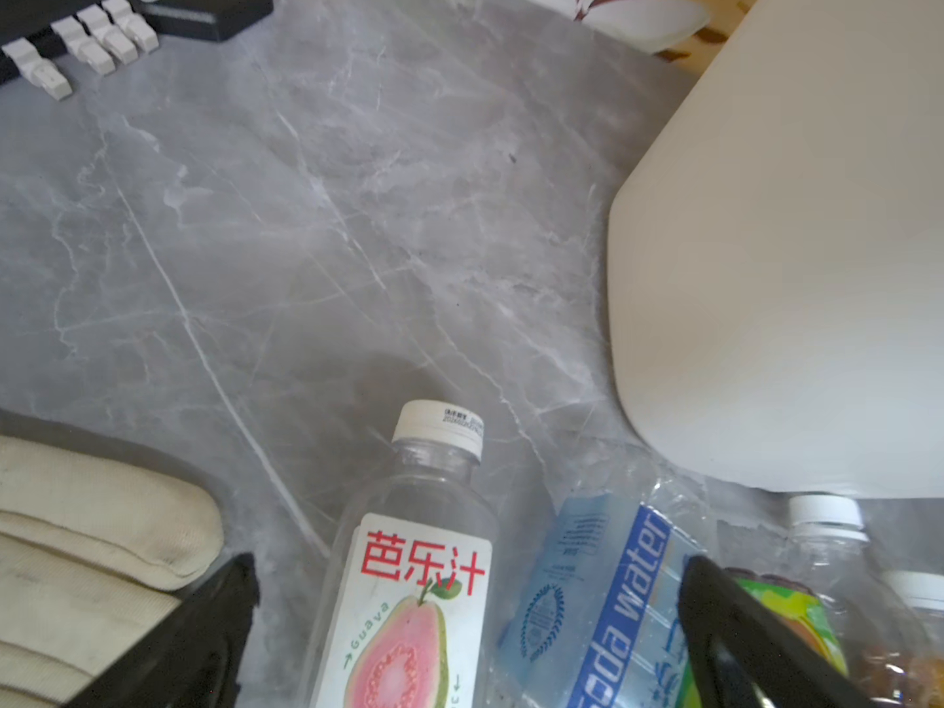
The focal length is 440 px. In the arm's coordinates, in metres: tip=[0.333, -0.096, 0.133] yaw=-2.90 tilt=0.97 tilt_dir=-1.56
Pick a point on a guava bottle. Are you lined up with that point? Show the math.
Guava bottle: at (404, 601)
Going straight down, the gripper lands at: (403, 579)
Offset right in the image ≈ 0.001 m
Offset up in the image ≈ -0.007 m
Image right, in the arm's axes = (cos(yaw), sin(yaw)) = (cos(-2.90), sin(-2.90)) = (-0.971, -0.239)
Image up, in the arm's axes = (-sin(yaw), cos(yaw)) = (0.239, -0.971)
Move = offset right * image right + offset up * image up = 0.001 * (-0.971, -0.239) + (-0.007) * (0.239, -0.971) = (-0.003, 0.007) m
Target = tip + move = (0.333, -0.096) + (-0.003, 0.007) = (0.330, -0.089) m
Distance to move = sqrt((-0.003)^2 + 0.007^2) = 0.008 m
Lined up (within 0.02 m)? 0.008 < 0.02, so yes
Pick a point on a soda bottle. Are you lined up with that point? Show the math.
Soda bottle: at (609, 614)
Going straight down, the gripper lands at: (403, 579)
Offset right in the image ≈ 0.074 m
Offset up in the image ≈ -0.011 m
Image right, in the arm's axes = (cos(yaw), sin(yaw)) = (cos(-2.90), sin(-2.90)) = (-0.971, -0.239)
Image up, in the arm's axes = (-sin(yaw), cos(yaw)) = (0.239, -0.971)
Move = offset right * image right + offset up * image up = 0.074 * (-0.971, -0.239) + (-0.011) * (0.239, -0.971) = (-0.074, -0.007) m
Target = tip + move = (0.333, -0.096) + (-0.074, -0.007) = (0.259, -0.103) m
Distance to move = sqrt((-0.074)^2 + (-0.007)^2) = 0.074 m
Lined up (within 0.02 m)? 0.074 >= 0.02, so no
